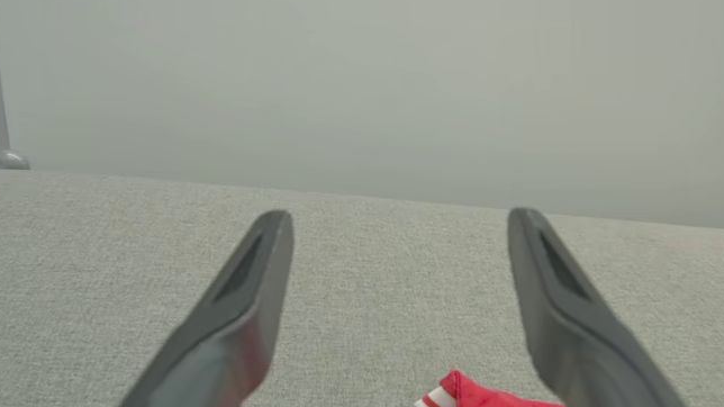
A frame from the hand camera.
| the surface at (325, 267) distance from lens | 0.386 metres |
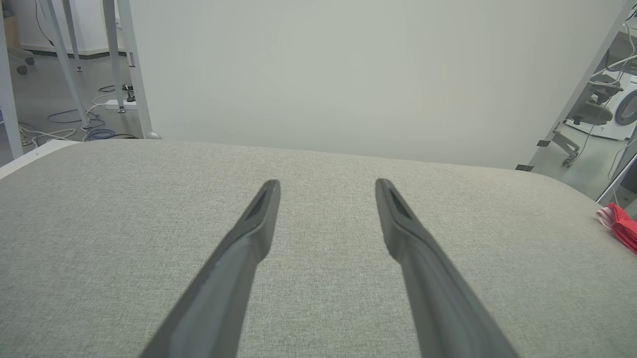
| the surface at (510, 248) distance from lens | 0.303 metres |
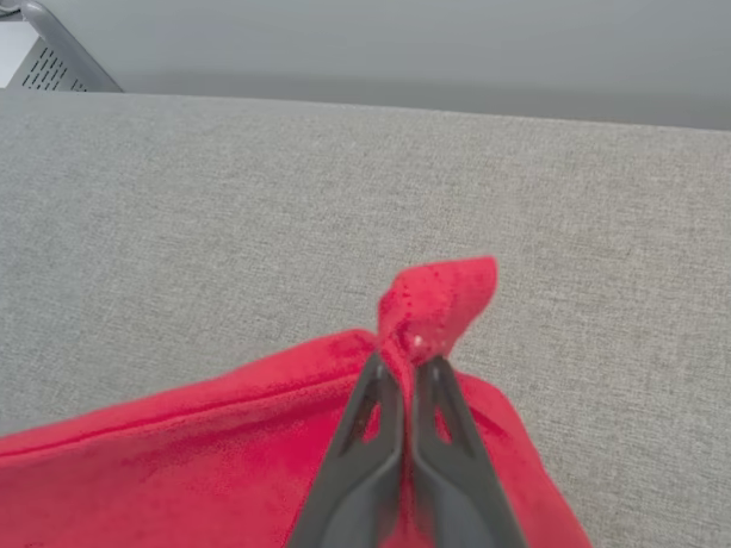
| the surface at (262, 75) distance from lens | 0.679 metres |
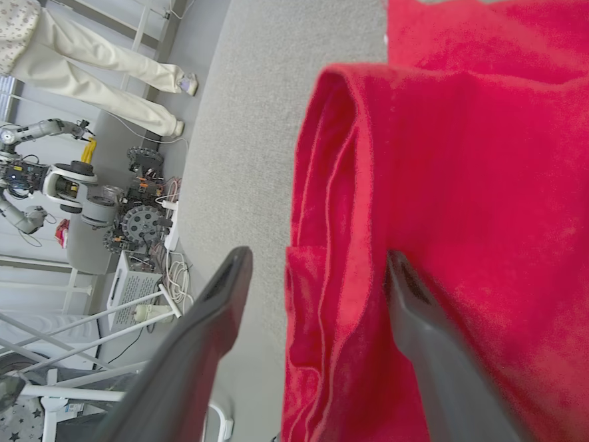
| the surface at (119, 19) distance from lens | 2.175 metres |
